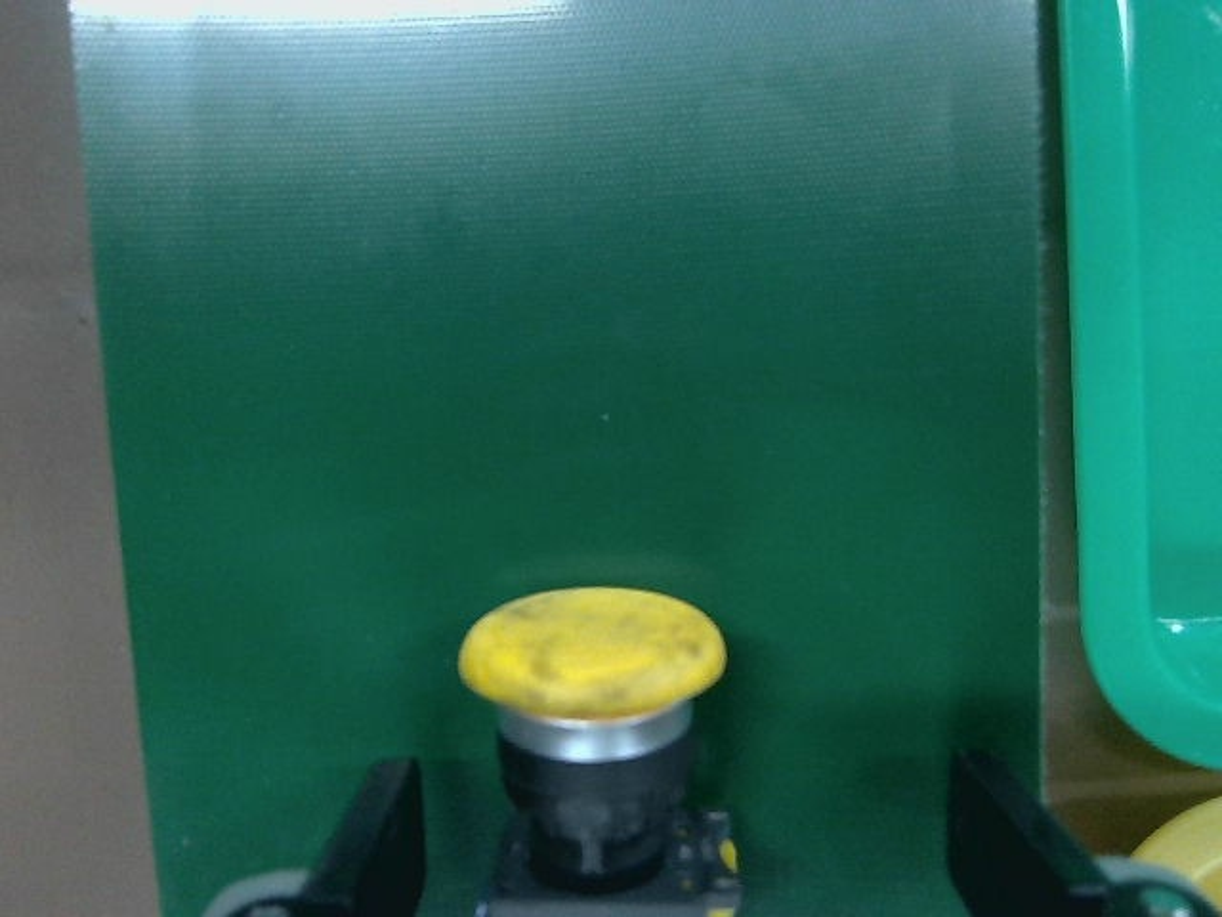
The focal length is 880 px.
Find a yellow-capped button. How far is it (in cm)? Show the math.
Position in the image: (596, 650)
Opposite edges: (461, 653), (724, 653)
Apparent span = 724 − 461 = 263 px
Actual span ≈ 4.0 cm
Depth = focal length × actual span / apparent span = 880 × 4.0 / 263 = 13.4 cm
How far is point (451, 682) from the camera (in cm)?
14.4
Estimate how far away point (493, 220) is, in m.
0.137
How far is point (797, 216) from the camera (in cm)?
13.6
